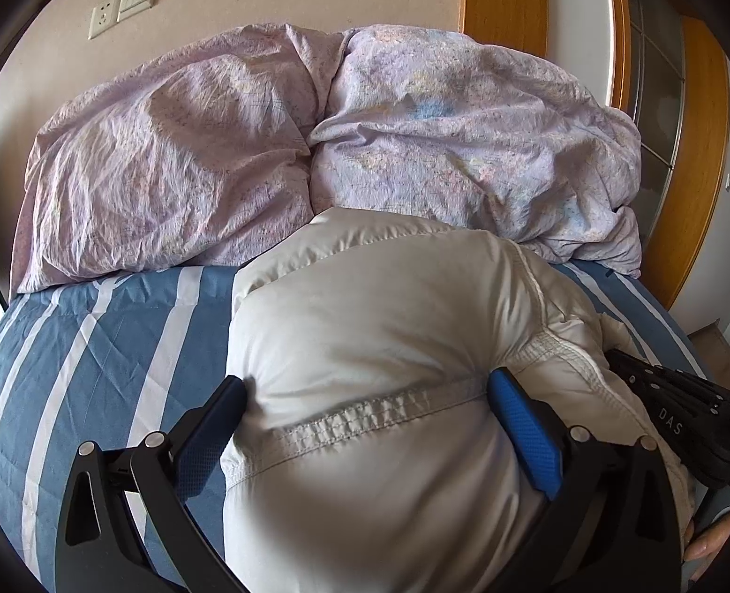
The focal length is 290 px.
Ranking pixel (x=258, y=101) and pixel (x=512, y=502) by distance from the camera, which comes out farther? Use a full sentence.
In terms of distance to the camera, between pixel (x=258, y=101) and pixel (x=512, y=502) the larger belongs to pixel (x=258, y=101).
I want to know how far pixel (x=214, y=192) is from pixel (x=512, y=502). Give it in millimeters. Use a full sentence.
The segment joining pixel (x=214, y=192) and pixel (x=512, y=502) has a length of 315 millimetres.
Is it pixel (x=201, y=222) or pixel (x=306, y=422) that's farther from the camera? Use a full sentence.
Of pixel (x=201, y=222) and pixel (x=306, y=422), the more remote from the camera is pixel (x=201, y=222).
